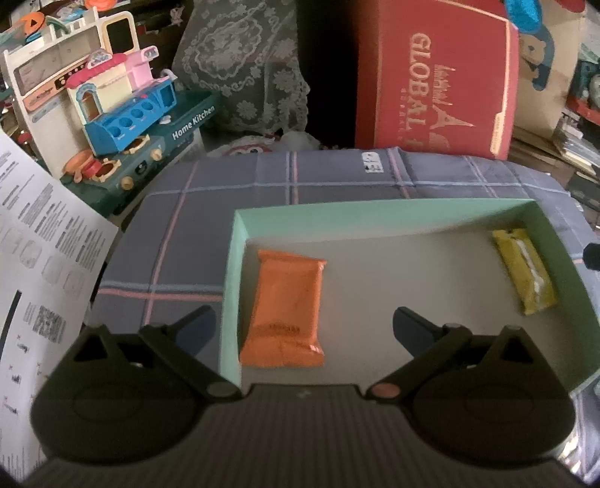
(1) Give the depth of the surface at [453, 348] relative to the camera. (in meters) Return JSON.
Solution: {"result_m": 0.074}
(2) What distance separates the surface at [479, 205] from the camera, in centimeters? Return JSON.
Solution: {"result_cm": 27.9}
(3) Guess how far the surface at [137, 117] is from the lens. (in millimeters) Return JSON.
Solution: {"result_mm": 585}
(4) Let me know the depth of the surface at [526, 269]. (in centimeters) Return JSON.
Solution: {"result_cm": 24.8}
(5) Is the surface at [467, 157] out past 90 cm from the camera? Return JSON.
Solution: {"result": false}
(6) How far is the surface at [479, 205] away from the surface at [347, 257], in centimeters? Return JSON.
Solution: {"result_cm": 17.1}
